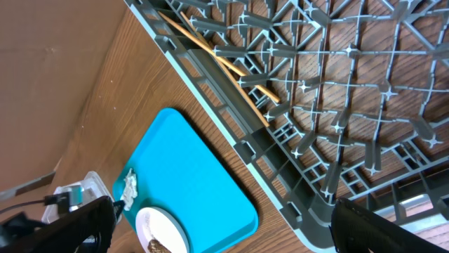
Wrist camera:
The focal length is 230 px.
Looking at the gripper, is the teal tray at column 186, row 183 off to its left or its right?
Hmm, left.
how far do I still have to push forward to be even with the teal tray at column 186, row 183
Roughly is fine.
The teal tray at column 186, row 183 is 0.34 metres ahead.
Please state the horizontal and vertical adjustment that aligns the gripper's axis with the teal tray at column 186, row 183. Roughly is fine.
Shift 0.08 metres left and 0.26 metres down.
